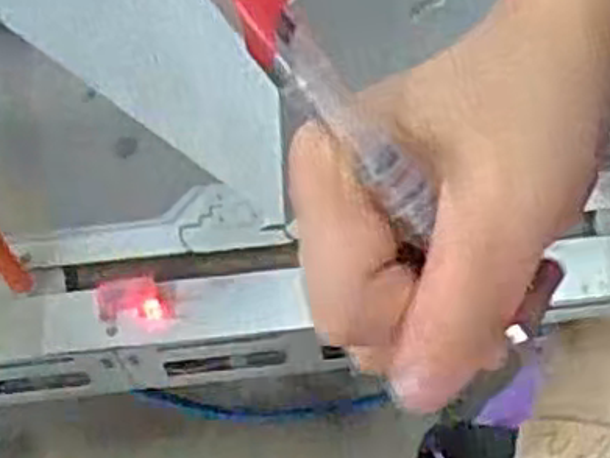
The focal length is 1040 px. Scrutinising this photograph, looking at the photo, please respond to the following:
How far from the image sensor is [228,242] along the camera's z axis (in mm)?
1072

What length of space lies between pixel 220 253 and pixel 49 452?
45.2 cm

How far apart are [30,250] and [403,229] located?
89.1cm

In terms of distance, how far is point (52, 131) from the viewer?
4.314ft

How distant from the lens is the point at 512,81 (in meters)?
0.254

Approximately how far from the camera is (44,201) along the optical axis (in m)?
1.279

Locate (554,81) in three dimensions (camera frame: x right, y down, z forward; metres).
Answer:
(0.060, -0.035, 0.255)

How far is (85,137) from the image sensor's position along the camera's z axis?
133.3cm

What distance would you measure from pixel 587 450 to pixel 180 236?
85.8 centimetres

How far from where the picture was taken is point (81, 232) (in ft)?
3.555

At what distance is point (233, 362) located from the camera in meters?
1.071

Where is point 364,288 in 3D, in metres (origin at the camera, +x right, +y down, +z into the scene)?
(0.014, 0.014, 0.240)

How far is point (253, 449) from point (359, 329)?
45.18 inches

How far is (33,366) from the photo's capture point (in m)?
1.049

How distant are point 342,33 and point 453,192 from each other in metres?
0.486

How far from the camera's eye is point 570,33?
26.0 cm

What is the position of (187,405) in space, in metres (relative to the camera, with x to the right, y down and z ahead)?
(-0.151, 0.228, 1.336)

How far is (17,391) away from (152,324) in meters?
0.193
